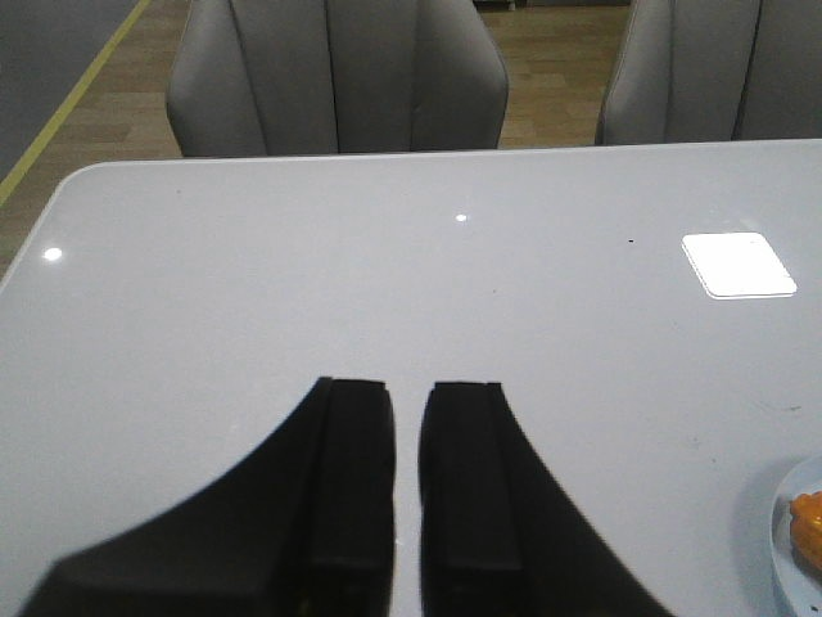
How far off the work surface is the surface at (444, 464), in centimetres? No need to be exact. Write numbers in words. thirty-four centimetres
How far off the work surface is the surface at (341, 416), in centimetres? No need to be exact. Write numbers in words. thirty-three centimetres
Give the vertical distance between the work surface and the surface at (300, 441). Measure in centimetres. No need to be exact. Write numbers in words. thirty-four centimetres
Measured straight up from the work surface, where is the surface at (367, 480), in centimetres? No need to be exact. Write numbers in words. thirty-four centimetres
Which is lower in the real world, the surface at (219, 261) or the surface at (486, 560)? the surface at (219, 261)
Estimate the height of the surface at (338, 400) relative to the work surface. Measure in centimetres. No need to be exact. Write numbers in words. thirty-three centimetres
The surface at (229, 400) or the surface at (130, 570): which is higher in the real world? the surface at (130, 570)
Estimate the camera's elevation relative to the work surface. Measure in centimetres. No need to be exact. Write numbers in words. forty-two centimetres
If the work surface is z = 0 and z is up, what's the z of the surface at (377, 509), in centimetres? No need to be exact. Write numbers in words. thirty-four centimetres
